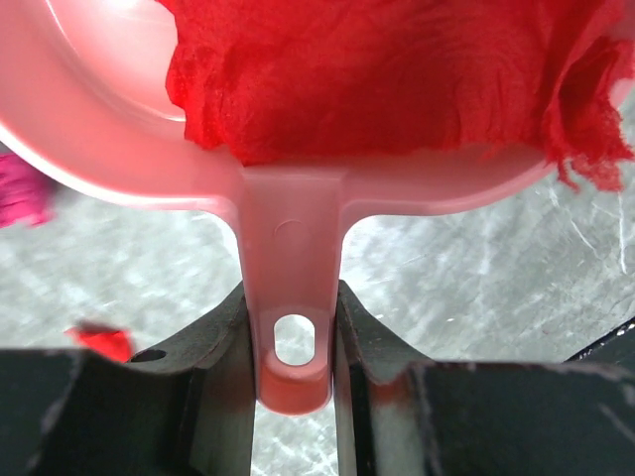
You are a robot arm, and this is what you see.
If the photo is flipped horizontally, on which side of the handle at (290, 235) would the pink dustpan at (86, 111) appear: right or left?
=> right
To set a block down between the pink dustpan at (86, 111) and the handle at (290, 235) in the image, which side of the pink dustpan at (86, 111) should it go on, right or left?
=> right
